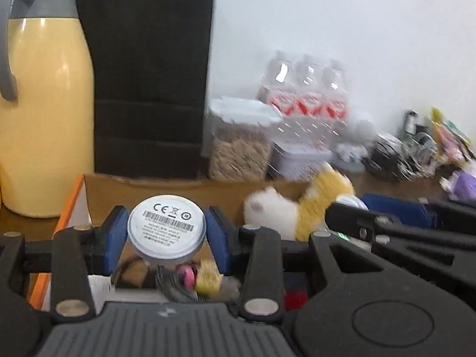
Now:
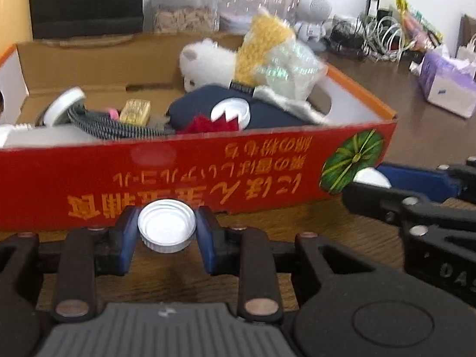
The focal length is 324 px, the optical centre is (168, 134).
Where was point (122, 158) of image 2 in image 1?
hidden
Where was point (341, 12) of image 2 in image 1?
[382, 132]
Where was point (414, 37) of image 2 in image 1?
[446, 150]
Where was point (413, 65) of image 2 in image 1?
[443, 180]
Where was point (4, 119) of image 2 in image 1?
hidden
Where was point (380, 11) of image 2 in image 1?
[417, 127]
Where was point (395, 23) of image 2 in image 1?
[430, 138]
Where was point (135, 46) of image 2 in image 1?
[203, 190]
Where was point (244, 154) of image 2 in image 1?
hidden
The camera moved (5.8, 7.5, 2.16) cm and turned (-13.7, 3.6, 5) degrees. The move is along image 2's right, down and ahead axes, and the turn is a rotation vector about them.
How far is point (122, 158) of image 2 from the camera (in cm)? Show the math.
In image 1: hidden, so can't triangulate
Estimated depth: about 17.3 cm
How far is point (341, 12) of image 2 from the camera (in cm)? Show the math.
In image 1: (382, 132)
Lens distortion: too large to triangulate
Estimated depth: about 66.4 cm
